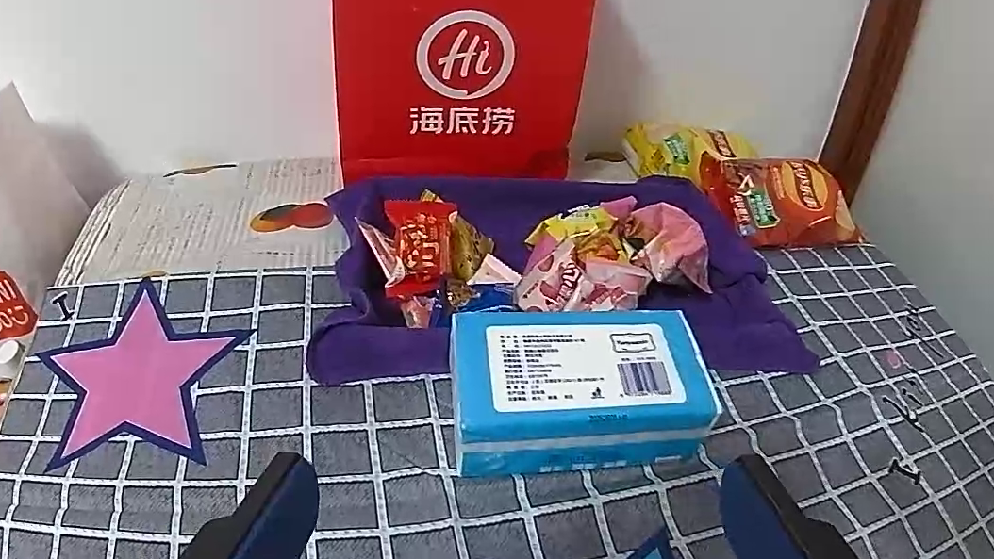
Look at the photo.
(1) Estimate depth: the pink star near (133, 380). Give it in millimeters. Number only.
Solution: 355
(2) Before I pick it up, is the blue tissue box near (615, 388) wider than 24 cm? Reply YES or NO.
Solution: NO
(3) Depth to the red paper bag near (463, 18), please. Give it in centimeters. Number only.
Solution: 44.0
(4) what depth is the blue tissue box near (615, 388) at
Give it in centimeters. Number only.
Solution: 33.2
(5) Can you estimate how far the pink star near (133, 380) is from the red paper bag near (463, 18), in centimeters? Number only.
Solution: 38.6
